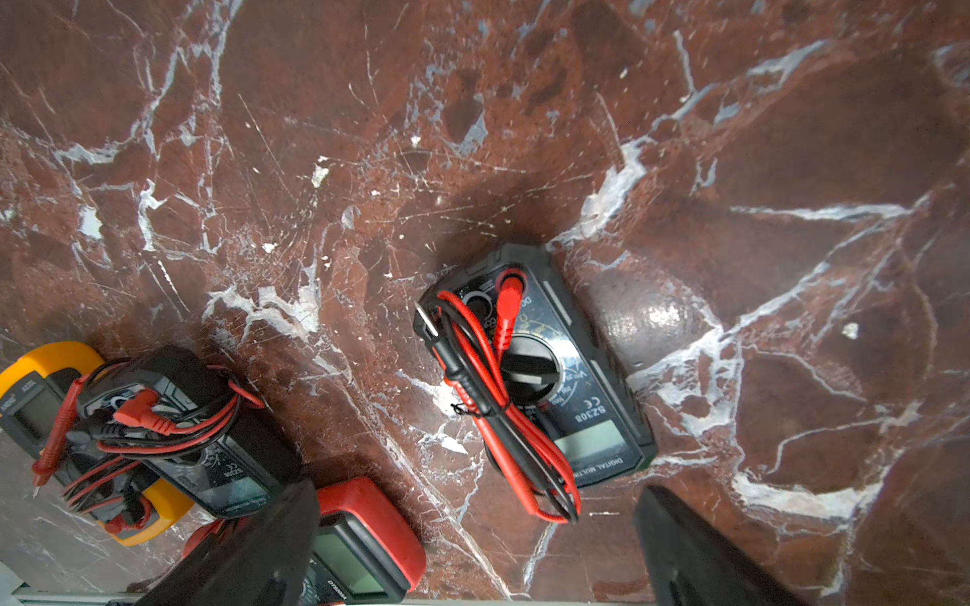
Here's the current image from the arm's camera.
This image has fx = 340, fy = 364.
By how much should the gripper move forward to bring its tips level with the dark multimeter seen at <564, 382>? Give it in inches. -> 2.2
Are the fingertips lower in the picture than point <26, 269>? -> yes
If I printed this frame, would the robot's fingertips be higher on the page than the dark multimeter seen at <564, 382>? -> no
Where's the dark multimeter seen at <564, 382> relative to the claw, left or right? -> right
